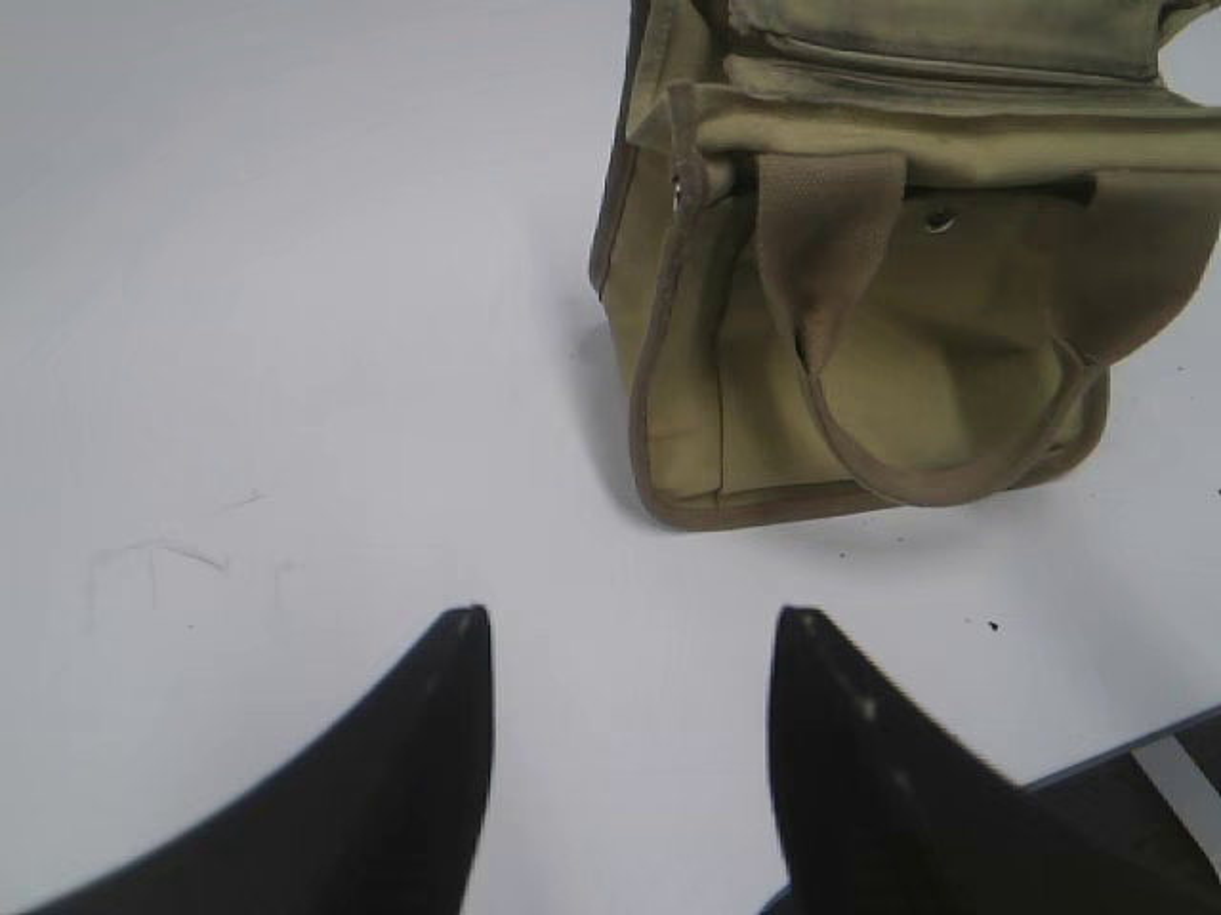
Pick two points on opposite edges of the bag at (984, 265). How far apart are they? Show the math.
Physical size ≈ 23.8 cm
Opposite edges: (590, 265), (1206, 265)
Size in the image = 1206 − 590 = 616 px
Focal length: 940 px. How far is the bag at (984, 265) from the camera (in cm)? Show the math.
Depth = focal length × physical size ÷ size in the image = 940 × 23.8 ÷ 616 = 36.3 cm
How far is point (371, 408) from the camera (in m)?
0.47
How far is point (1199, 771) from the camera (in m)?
0.35
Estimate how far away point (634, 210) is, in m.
0.39
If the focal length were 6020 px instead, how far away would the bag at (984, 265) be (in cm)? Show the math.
Depth = focal length × physical size ÷ size in the image = 6020 × 23.8 ÷ 616 = 232.6 cm
